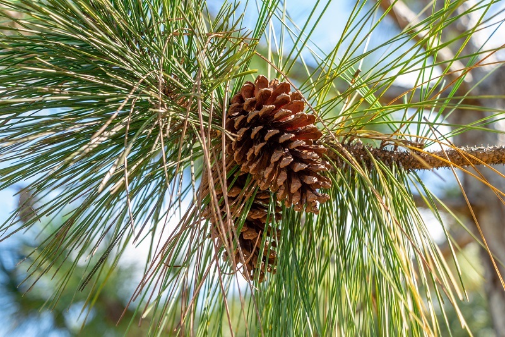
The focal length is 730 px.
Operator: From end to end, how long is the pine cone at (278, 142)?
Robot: 100 millimeters.
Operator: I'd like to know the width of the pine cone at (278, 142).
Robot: 59 millimeters.
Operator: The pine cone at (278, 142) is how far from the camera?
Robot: 496 millimeters.
